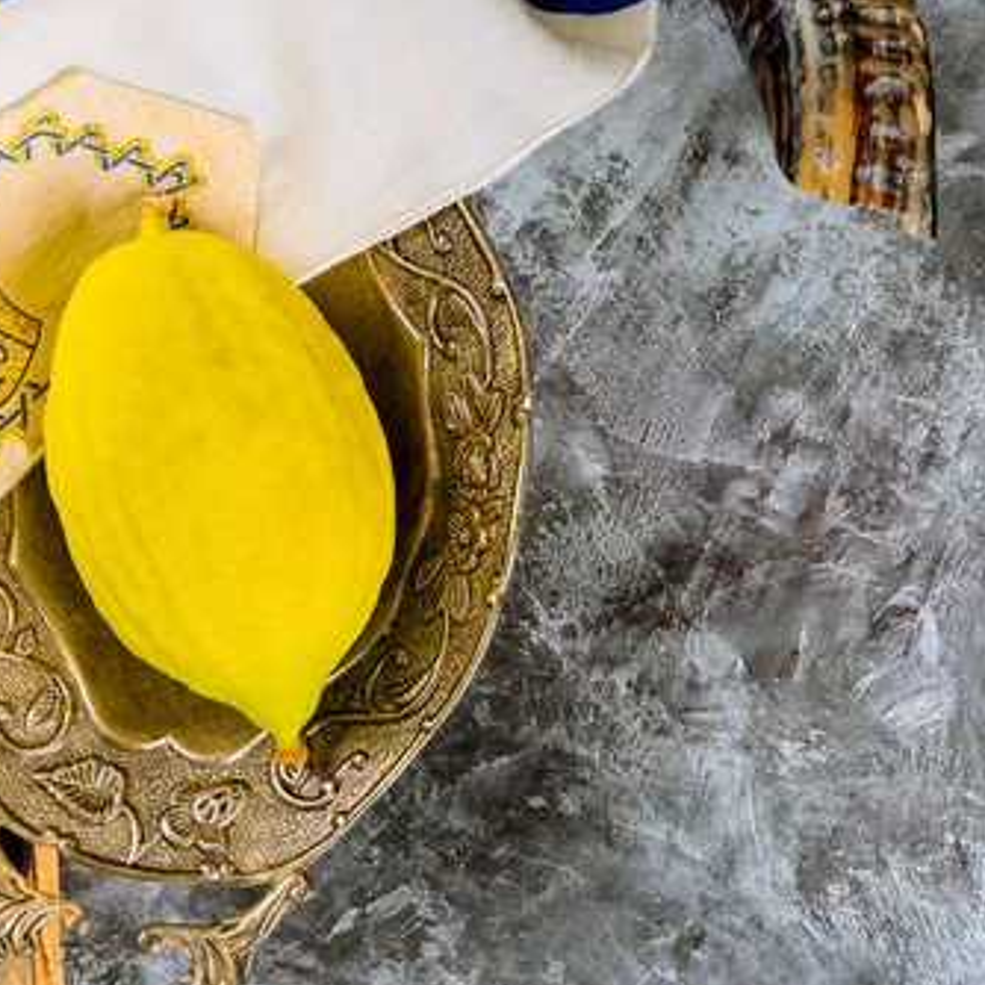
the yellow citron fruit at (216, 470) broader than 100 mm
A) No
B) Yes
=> A)
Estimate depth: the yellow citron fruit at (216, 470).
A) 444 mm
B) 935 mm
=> A)
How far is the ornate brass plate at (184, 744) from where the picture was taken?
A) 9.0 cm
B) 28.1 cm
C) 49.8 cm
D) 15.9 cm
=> C)
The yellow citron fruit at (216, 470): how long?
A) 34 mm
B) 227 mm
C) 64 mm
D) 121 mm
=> D)
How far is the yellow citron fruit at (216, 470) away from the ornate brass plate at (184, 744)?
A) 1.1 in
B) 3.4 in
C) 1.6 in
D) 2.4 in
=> B)
